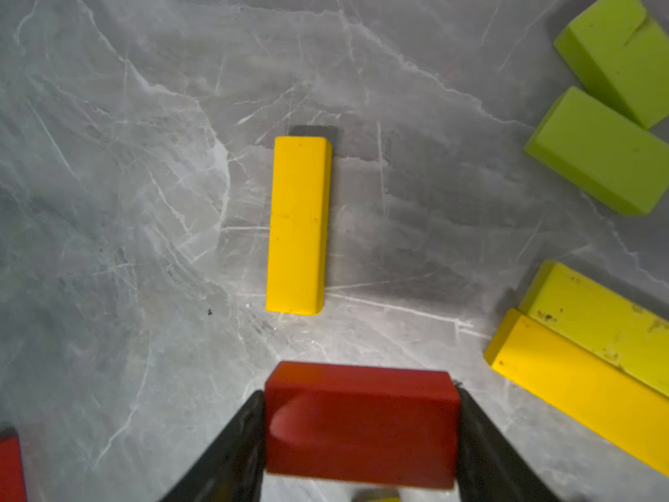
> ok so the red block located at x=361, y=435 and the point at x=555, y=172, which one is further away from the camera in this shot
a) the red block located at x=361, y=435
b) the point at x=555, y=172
b) the point at x=555, y=172
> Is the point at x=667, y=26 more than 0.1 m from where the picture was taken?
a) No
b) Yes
b) Yes
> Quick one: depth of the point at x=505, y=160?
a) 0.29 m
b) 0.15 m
b) 0.15 m
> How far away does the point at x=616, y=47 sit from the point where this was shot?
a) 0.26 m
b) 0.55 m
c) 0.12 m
c) 0.12 m
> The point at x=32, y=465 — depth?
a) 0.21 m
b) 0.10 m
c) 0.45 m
a) 0.21 m
